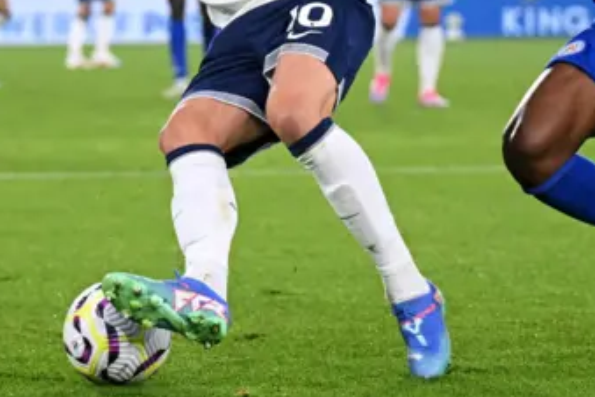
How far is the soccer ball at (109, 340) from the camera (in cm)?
476.2
